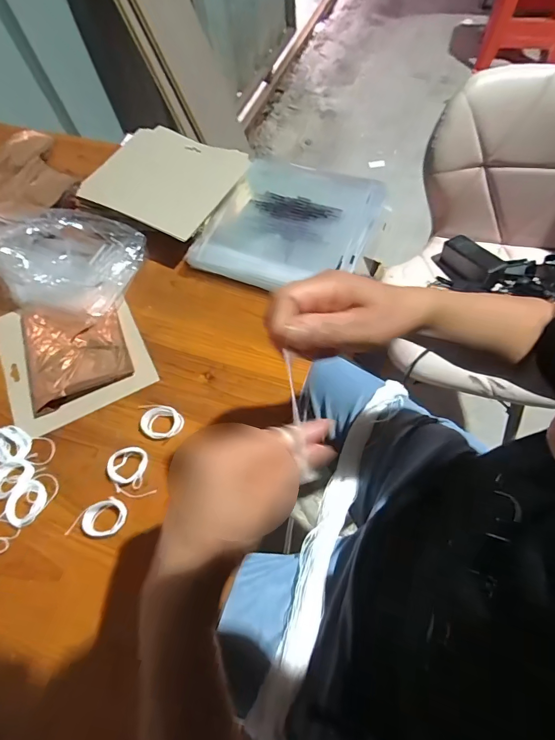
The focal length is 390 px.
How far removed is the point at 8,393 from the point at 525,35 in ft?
7.383

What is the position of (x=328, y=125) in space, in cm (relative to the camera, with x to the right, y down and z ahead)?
(24.8, -119.3, 189.6)

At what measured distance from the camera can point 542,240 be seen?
811mm

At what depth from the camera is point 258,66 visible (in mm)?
2123

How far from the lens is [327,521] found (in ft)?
1.737

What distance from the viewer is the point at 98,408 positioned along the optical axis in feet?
1.465

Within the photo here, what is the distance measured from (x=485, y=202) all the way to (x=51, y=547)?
3.045 ft

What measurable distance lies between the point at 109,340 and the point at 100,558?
9.60 inches

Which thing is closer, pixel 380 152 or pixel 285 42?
pixel 380 152

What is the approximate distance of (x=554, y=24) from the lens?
1607 millimetres

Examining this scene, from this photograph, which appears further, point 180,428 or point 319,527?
point 319,527

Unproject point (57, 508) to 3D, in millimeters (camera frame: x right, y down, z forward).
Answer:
(-224, 141, 396)

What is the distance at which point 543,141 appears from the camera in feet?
2.338

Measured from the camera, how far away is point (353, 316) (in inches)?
10.05

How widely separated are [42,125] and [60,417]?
0.992 meters

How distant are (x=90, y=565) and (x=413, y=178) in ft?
6.118

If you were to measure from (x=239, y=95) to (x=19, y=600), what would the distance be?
93.02 inches

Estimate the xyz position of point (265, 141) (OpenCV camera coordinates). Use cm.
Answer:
(-5.8, -112.9, 192.3)

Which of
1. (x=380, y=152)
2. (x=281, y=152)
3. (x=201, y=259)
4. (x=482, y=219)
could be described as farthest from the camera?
(x=281, y=152)

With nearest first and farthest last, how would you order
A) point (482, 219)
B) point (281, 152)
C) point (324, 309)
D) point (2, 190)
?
point (324, 309), point (2, 190), point (482, 219), point (281, 152)

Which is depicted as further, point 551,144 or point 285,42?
point 285,42

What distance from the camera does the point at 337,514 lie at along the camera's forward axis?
21.27 inches

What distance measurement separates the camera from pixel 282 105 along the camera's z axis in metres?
2.081
